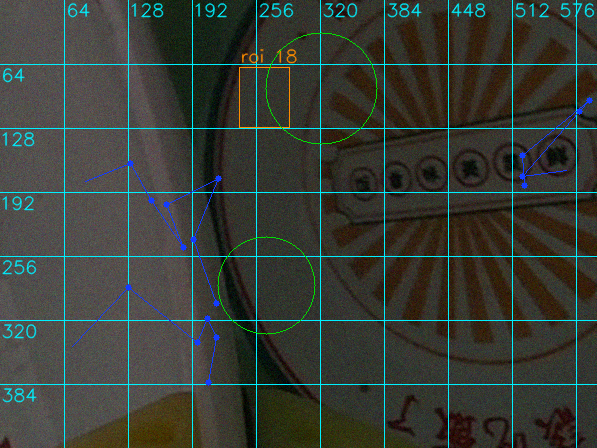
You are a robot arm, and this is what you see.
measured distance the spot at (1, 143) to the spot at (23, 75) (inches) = 0.8
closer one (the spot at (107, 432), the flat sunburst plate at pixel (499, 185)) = spot at (107, 432)
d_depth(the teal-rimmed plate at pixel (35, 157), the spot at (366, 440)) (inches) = 2.8
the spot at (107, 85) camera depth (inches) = 5.1
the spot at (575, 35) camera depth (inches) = 8.2
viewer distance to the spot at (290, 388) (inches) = 10.9
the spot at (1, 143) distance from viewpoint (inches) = 6.4
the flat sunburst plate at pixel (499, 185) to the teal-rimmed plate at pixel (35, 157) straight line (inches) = 5.2
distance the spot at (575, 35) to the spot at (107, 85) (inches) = 5.2
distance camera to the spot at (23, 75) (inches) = 5.8
